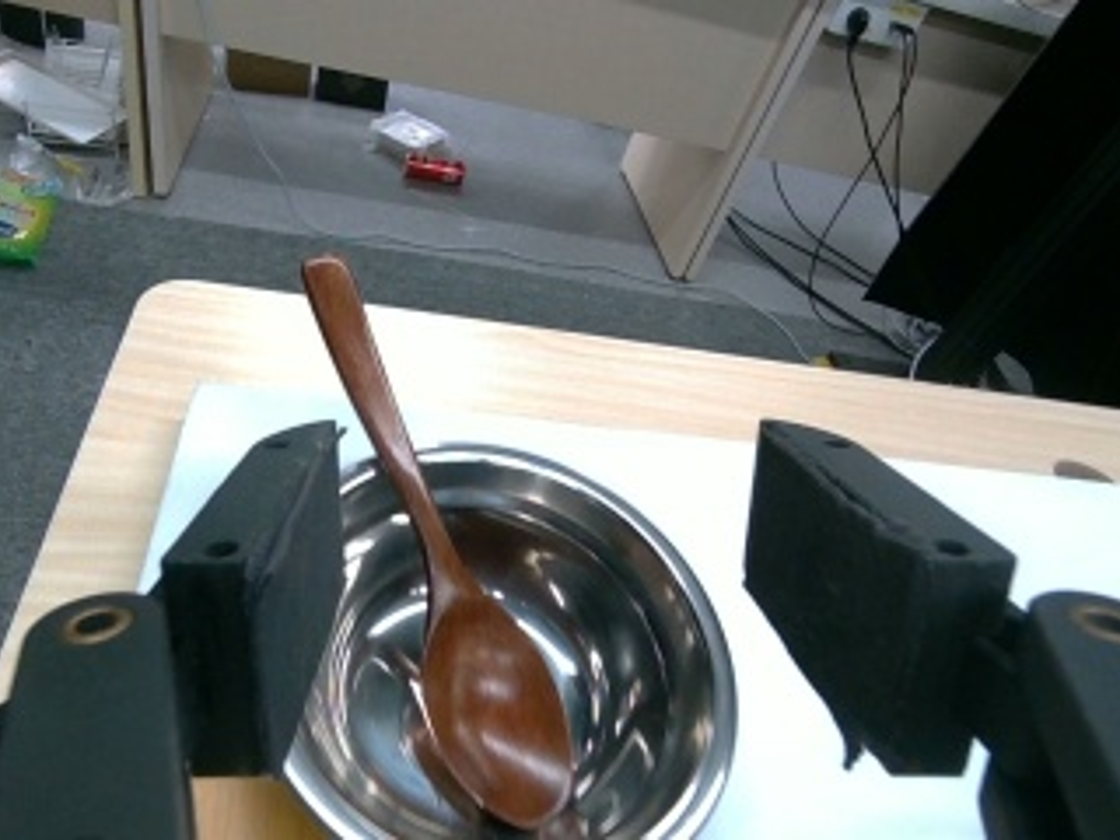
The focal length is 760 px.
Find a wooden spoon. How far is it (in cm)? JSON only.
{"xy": [495, 705], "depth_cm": 21.9}
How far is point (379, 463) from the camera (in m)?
0.24
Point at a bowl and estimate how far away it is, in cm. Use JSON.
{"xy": [575, 565], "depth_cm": 25.4}
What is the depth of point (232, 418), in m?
0.30
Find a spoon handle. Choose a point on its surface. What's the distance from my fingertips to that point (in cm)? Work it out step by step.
Where the fingertips would meet: at (548, 471), depth ~ 11.4 cm
Spoon handle: at (334, 295), depth ~ 24.2 cm
Ahead = object depth - fingertip depth = 24.2 - 11.4 = 12.8 cm
Right of the fingertips ~ -5.7 cm
Down from the fingertips ~ -4.8 cm
Straight-line distance = sqrt(ahead**2 + right**2 + down**2) = sqrt(12.8**2 + (-5.7)**2 + (-4.8)**2) = 14.8 cm
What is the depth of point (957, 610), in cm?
6.9
